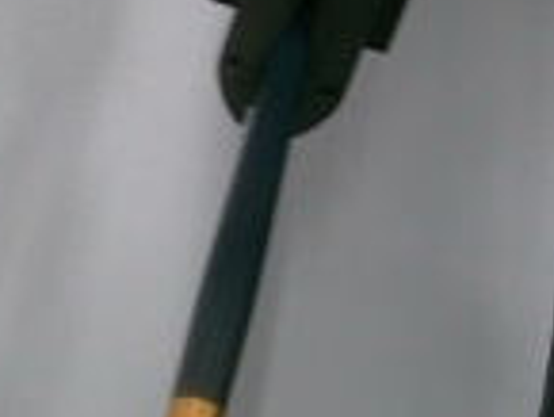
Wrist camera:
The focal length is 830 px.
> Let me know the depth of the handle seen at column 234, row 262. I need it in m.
about 0.126 meters
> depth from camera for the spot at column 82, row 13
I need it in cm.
about 22.8 centimeters
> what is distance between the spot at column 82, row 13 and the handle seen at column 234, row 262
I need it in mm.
about 128 millimeters
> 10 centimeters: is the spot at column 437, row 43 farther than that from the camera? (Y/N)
Y
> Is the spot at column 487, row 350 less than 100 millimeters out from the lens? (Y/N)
N
